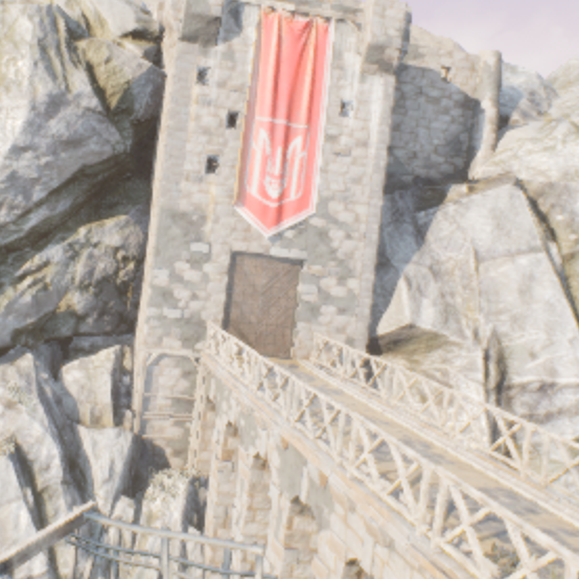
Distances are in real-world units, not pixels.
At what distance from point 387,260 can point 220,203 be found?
8.13 meters

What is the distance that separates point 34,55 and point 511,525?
71.7 ft

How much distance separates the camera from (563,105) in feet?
111

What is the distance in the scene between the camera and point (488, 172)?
106 ft

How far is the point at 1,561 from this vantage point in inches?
210

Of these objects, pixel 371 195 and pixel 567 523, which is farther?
pixel 371 195

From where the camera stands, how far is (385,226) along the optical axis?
100 ft

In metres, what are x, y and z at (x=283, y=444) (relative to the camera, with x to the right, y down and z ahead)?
(-0.30, 3.76, 17.65)

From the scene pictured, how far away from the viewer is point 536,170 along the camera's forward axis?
31.7 meters

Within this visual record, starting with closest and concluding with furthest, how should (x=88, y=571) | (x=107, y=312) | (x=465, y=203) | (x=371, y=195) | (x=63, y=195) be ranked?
(x=88, y=571), (x=63, y=195), (x=107, y=312), (x=371, y=195), (x=465, y=203)

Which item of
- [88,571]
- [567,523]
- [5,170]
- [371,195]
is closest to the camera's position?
[88,571]

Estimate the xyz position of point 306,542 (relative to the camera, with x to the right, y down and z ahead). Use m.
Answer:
(0.23, 6.04, 17.63)

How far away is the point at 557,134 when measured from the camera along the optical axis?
31645 millimetres

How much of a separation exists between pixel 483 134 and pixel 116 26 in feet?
57.2

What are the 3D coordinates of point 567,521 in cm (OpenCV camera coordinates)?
(486, 408, 1404)

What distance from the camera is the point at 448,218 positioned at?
3077 centimetres

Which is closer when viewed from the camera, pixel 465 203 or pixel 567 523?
pixel 567 523

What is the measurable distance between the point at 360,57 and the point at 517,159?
9229 mm

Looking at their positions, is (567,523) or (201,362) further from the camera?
(201,362)

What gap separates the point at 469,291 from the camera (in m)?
29.5

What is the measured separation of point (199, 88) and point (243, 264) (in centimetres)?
707

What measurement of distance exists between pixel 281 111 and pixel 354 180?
13.6 ft

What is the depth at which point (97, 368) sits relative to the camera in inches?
1004
